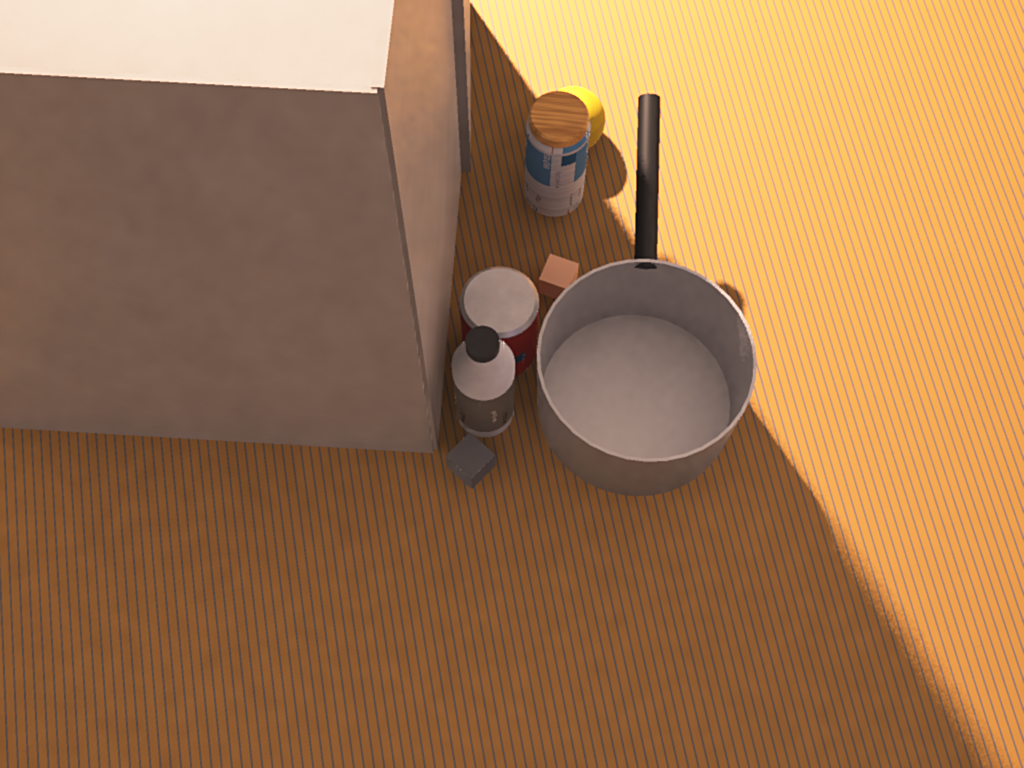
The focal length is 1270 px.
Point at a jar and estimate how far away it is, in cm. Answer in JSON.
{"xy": [556, 153], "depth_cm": 121.9}
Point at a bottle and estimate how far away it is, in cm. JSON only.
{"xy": [484, 382], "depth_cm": 112.8}
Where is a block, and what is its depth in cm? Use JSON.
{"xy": [470, 460], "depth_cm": 120.2}
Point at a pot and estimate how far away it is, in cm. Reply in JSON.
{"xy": [643, 359], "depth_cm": 127.4}
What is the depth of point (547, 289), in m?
1.290
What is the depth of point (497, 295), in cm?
118.2
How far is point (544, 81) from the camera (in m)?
1.401
